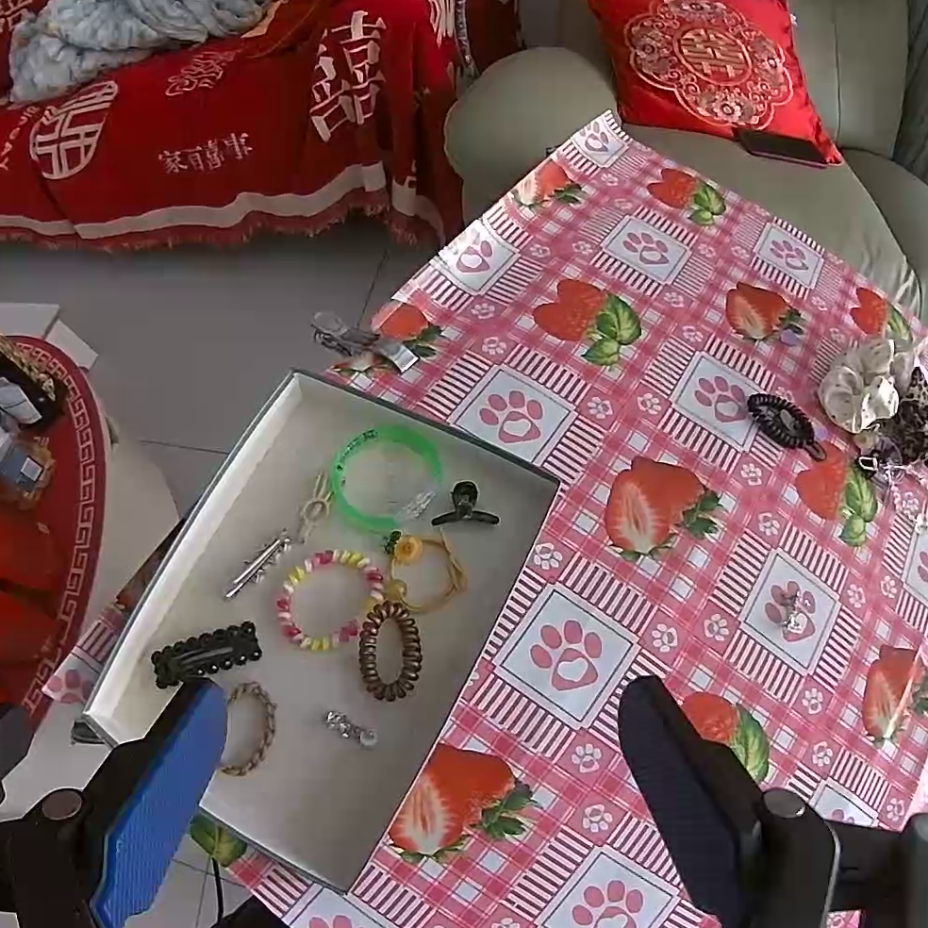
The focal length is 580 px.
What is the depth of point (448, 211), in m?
0.975
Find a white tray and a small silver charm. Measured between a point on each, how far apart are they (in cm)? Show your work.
White tray: at (318, 805), depth ≈ 33.2 cm
Small silver charm: at (339, 720), depth ≈ 34.9 cm
Difference across the image ≈ 5.5 cm
Depth difference = 34.9 - 33.2 = 1.7 cm
Straight-line distance = √(difference across the image² + depth difference²) = √(5.5² + 1.7²) = 5.8 cm
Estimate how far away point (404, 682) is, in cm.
34.5
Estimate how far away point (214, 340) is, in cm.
114.2
